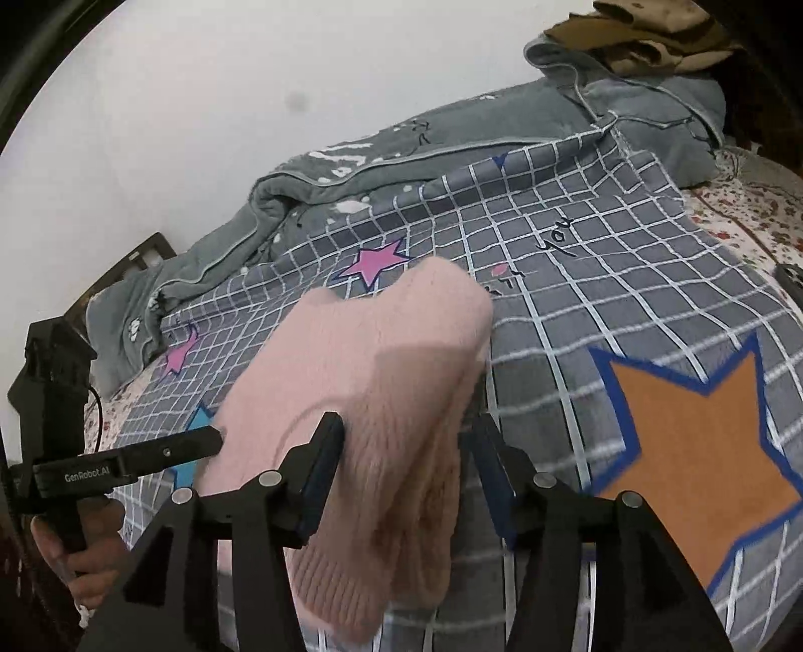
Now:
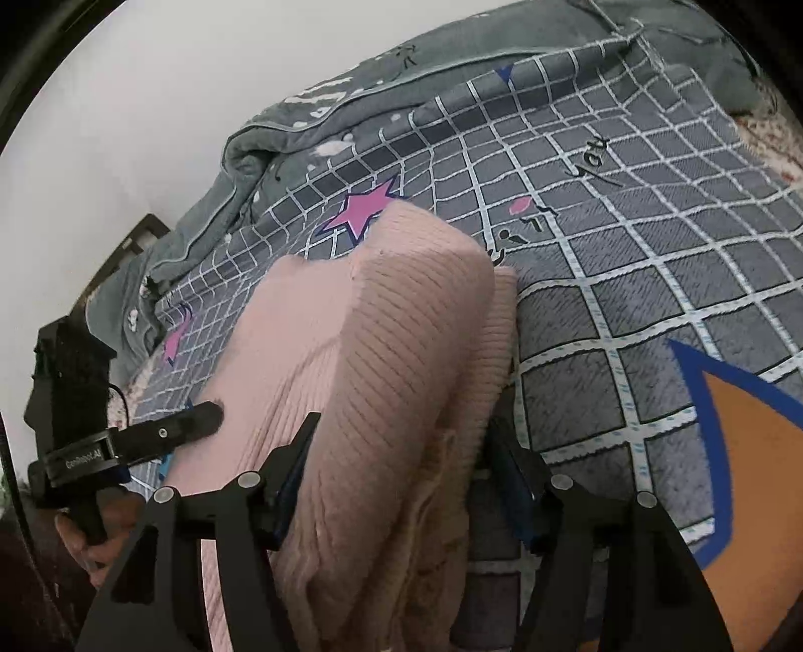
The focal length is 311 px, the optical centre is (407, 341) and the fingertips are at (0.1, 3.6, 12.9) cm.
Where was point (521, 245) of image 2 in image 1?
[497, 296]
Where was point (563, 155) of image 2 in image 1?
[536, 232]
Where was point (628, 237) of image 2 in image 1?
[572, 292]
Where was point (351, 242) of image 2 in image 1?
[363, 288]
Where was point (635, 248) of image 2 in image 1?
[576, 298]
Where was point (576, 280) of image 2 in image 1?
[532, 318]
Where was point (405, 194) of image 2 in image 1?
[410, 255]
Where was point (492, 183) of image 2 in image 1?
[480, 252]
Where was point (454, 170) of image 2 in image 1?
[452, 239]
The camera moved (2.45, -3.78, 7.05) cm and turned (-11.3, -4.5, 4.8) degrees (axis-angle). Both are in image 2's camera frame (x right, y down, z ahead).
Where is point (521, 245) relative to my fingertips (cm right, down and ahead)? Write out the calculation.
In image 1: (497, 296)
Lens distortion: too large to triangulate
Depth ≈ 16.6 cm
Right of the camera ≈ 6.6 cm
Down from the camera ≈ -5.6 cm
Offset = (right, down, depth) − fingertips = (6.6, -5.6, 16.6) − (0.1, 3.6, 12.9) = (6.5, -9.2, 3.7) cm
Would closing now pinch that exact spot? no
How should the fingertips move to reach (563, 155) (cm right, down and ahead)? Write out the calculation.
In image 1: (536, 232)
Lens distortion: too large to triangulate
Depth ≈ 20.6 cm
Right of the camera ≈ 13.4 cm
Down from the camera ≈ -16.1 cm
Offset = (right, down, depth) − fingertips = (13.4, -16.1, 20.6) − (0.1, 3.6, 12.9) = (13.3, -19.7, 7.7) cm
Would closing now pinch that exact spot? no
